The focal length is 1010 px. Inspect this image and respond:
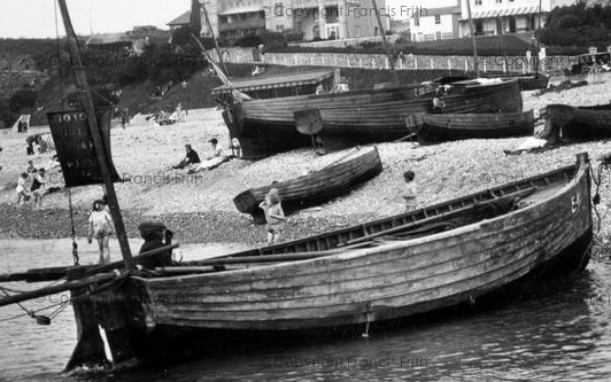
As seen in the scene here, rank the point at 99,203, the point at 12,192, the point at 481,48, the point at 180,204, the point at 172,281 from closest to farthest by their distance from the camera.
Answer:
1. the point at 172,281
2. the point at 99,203
3. the point at 180,204
4. the point at 12,192
5. the point at 481,48

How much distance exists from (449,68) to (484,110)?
105 ft

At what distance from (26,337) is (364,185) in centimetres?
1395

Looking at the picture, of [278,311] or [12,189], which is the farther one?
[12,189]

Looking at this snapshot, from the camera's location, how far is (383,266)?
16.2 metres

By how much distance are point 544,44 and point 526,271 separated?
61.6 m

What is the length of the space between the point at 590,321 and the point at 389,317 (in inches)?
136

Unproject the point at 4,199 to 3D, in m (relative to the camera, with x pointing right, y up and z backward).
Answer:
(-14.17, -0.37, -48.15)

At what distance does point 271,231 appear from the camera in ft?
80.7

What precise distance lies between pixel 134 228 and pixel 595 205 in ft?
53.9

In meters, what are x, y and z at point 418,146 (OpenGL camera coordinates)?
(4.09, 1.62, -36.45)

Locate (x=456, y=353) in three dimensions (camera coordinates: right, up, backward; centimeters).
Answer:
(240, -259, -1602)

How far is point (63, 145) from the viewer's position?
16583 millimetres

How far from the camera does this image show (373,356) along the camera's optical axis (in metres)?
16.2

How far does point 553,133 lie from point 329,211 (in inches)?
286

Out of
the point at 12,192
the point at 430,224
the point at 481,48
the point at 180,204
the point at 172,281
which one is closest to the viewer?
the point at 172,281

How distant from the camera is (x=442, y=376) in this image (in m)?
15.0

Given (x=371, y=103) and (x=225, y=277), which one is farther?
(x=371, y=103)

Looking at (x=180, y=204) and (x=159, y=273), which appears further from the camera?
(x=180, y=204)

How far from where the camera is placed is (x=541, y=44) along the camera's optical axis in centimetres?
7694

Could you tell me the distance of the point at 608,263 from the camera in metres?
20.5

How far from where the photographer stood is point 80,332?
16312mm

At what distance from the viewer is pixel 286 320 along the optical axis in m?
16.2
